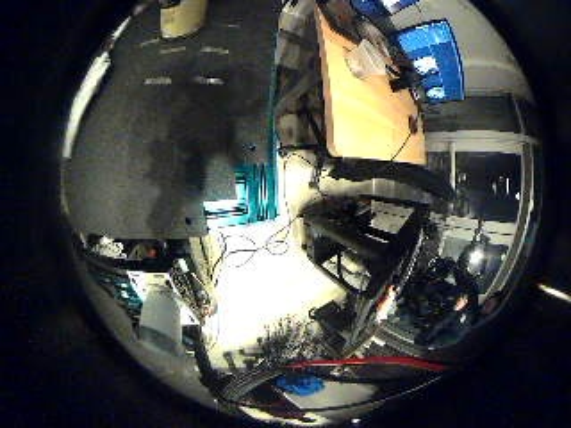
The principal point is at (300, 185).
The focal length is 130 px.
(1) Distance of point (316, 300) from the lens? A rough figure will do.
Solution: approx. 53 in
(2) Depth of point (225, 257) from the viewer? A rough figure will do.
Solution: approx. 32 in
(3) At what distance from the camera does point (372, 145) appear? A rough figure will do.
Solution: approx. 14 in
(4) Which of the two, point (238, 123) or point (295, 236), is further from the camera?
Solution: point (295, 236)
(5) Which is nearer to us in this shot, point (393, 107) or point (284, 296)?
Solution: point (393, 107)
(6) If you measured straight from point (284, 296) to point (372, 145) with a ruler, what would you get? A rough figure will do.
Solution: approx. 62 in
